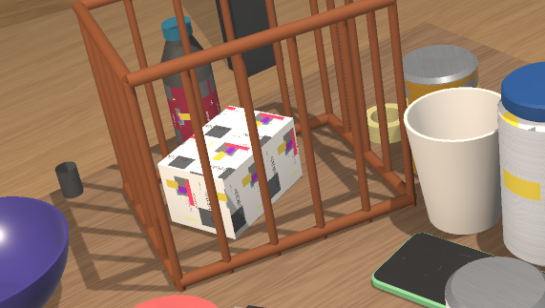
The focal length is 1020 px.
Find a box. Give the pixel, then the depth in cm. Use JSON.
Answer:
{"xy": [231, 171], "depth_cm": 91.8}

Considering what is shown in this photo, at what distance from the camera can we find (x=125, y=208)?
101.8 cm

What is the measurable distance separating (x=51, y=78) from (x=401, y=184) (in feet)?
6.855

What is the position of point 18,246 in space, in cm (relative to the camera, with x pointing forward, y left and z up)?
(94.8, 23.7, -8.6)

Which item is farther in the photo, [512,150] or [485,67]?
[485,67]

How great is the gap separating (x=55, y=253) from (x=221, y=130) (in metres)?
0.197

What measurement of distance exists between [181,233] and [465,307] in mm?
391

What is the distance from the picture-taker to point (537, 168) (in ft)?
2.587

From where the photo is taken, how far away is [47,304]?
903 mm

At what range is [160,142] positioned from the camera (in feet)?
3.370

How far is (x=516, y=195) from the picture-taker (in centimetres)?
81.6

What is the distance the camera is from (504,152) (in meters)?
0.810

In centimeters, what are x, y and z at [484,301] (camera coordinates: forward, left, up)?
(63.6, -13.1, -9.2)

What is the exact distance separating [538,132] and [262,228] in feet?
0.949

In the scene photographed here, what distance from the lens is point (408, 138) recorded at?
0.875 m

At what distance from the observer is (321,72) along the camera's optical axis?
1062 millimetres
